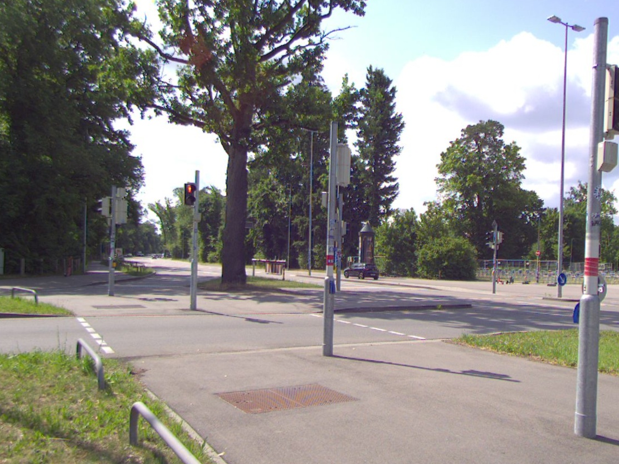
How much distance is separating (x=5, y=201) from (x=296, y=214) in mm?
52266

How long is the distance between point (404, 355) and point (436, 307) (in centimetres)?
860

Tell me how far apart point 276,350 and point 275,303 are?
7090 mm

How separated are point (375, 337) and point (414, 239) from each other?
46403mm

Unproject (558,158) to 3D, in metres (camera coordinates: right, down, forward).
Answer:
(11.46, -3.23, 25.09)

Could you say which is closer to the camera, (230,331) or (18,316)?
(230,331)

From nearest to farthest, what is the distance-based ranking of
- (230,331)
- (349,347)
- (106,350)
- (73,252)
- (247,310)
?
(106,350) → (349,347) → (230,331) → (247,310) → (73,252)

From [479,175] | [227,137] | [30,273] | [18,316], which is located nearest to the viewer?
[18,316]

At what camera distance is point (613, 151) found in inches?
184

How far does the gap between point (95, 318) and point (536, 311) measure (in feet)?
38.4

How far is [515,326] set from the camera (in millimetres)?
11144

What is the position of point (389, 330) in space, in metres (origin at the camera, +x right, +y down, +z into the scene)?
(1.61, 1.90, 10.90)

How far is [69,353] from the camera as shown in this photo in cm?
713

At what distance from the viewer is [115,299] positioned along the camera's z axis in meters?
14.9

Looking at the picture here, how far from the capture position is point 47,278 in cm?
2627

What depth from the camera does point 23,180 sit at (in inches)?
1112

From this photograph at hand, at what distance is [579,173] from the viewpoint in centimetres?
472

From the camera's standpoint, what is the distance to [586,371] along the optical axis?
7.09 meters

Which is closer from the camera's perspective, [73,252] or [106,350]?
[106,350]

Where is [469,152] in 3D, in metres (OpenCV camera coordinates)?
(22.31, -10.62, 76.22)

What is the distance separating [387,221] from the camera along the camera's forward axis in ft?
188

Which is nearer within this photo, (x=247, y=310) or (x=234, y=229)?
(x=247, y=310)

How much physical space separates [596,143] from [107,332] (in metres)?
8.14
